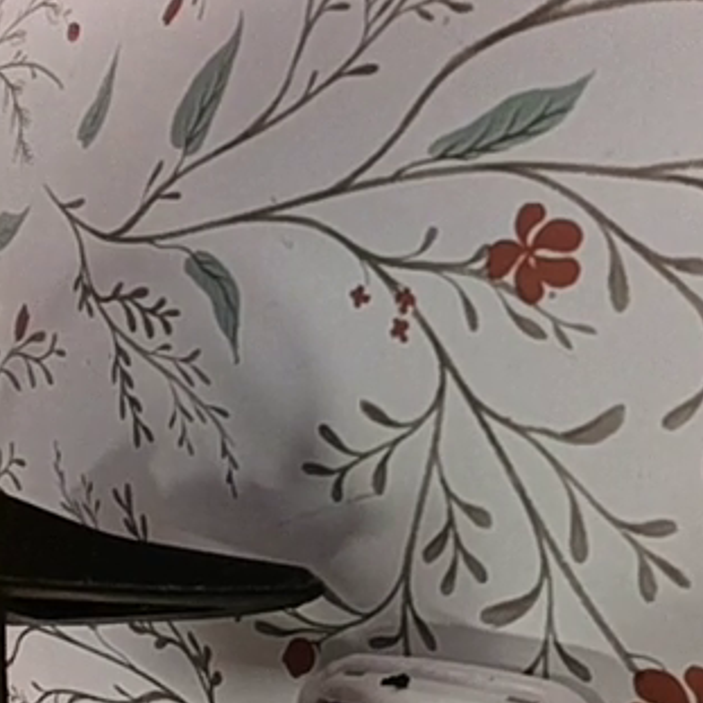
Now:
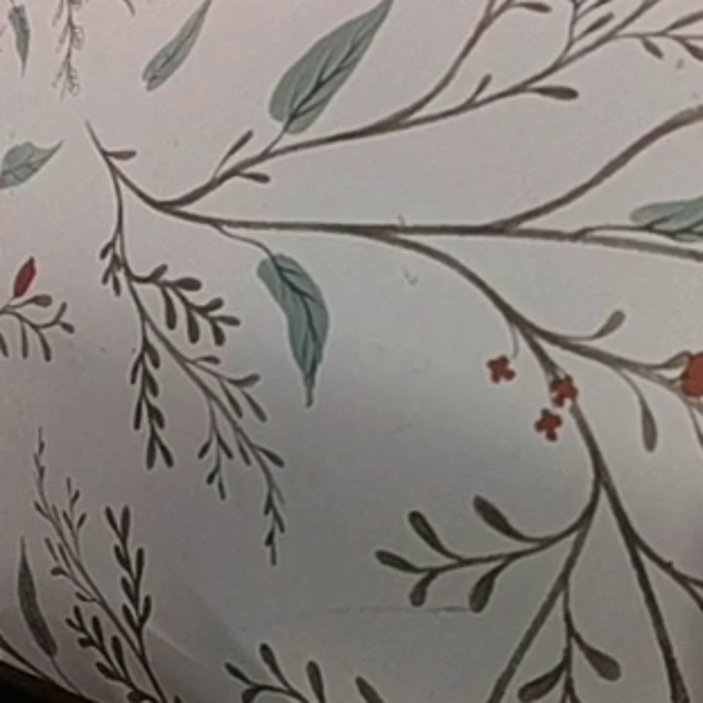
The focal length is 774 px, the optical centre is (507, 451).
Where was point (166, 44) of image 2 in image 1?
[90, 106]
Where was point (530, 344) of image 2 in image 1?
[376, 271]
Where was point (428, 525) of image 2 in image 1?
[333, 433]
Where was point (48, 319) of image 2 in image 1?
[45, 351]
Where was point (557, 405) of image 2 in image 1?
[403, 313]
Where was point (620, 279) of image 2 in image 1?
[430, 202]
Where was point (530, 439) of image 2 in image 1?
[389, 345]
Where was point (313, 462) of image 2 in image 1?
[247, 406]
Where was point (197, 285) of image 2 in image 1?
[146, 292]
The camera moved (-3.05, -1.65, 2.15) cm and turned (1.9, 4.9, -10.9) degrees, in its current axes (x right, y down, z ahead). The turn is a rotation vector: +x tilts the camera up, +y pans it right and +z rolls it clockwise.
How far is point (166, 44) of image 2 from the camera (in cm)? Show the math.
Same point in image 1: (90, 106)
Lens distortion: too large to triangulate
Depth ≈ 13.9 cm
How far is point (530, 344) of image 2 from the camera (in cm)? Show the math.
Same point in image 1: (376, 271)
Lens distortion: small
With the camera's turn undone = (376, 271) rotated by (-1.9, -4.9, 10.9) degrees = (343, 267)
Shift in x = 343 - 530 = -187 px
Pixels from centre = 343 - 507 = -164 px
Depth = (focal length · move right - pixels from centre · move ahead) / shift = (774 · (-3.05) - (-164) · 2.15) / (-187) = (-2360.7 - (-352.6)) / (-187) = -2008.1 / (-187) = 10.7 cm
